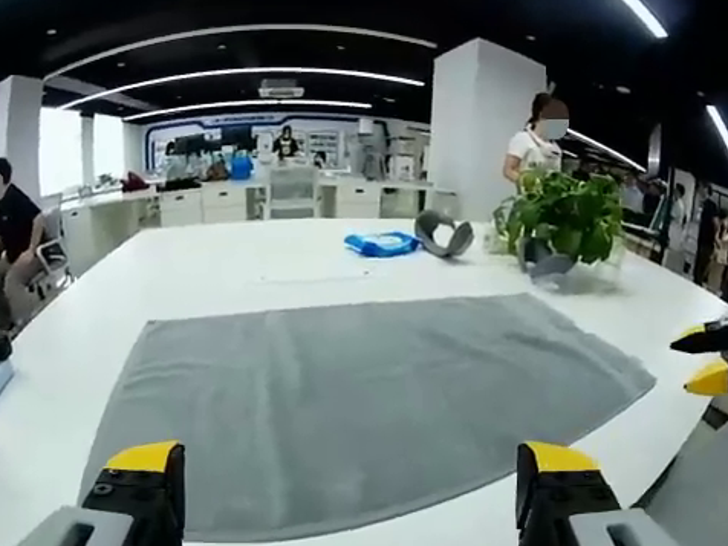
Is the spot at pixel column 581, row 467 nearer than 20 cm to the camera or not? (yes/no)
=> yes
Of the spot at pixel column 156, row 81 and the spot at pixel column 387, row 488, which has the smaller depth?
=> The spot at pixel column 387, row 488 sits closer.
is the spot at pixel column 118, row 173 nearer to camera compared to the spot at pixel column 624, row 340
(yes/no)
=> no
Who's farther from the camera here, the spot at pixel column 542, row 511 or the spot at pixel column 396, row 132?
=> The spot at pixel column 396, row 132 is further away.
